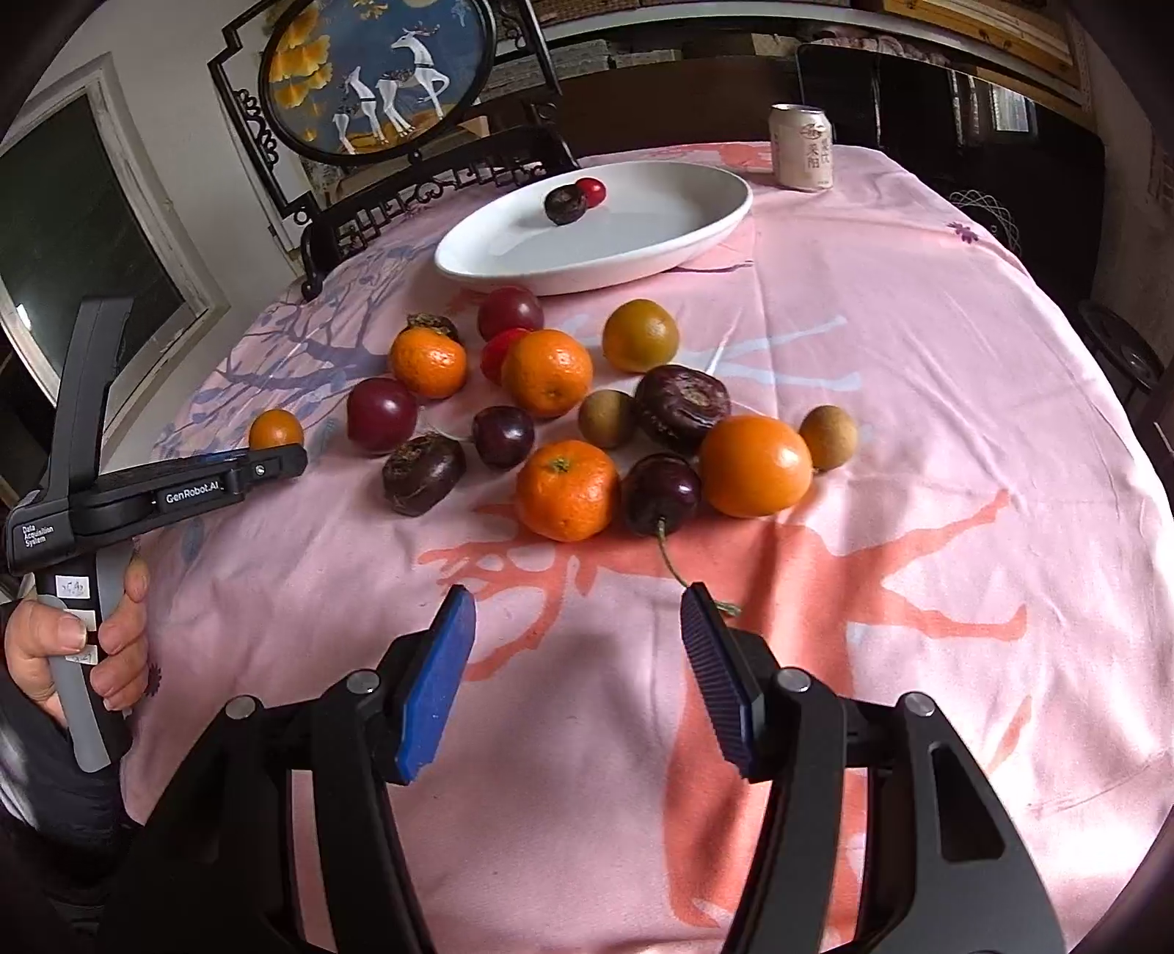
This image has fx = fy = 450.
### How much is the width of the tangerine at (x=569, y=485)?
approximately 36 millimetres

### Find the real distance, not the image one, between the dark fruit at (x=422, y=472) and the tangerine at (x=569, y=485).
approximately 69 millimetres

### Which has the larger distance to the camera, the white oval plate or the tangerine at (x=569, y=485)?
the white oval plate

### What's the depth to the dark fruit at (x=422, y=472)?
approximately 181 millimetres

